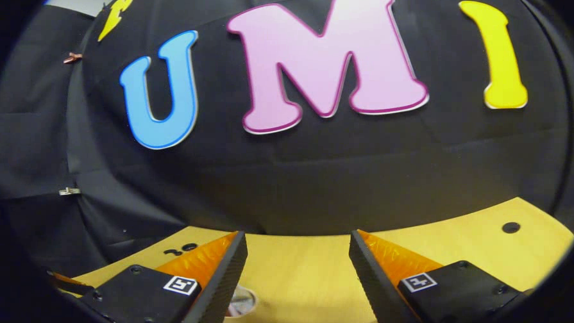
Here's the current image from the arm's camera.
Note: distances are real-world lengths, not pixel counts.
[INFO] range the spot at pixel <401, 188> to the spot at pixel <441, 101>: 22.1 cm
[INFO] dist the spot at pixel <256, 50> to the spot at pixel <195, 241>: 60.1 cm
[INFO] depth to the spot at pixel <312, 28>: 31.2 cm
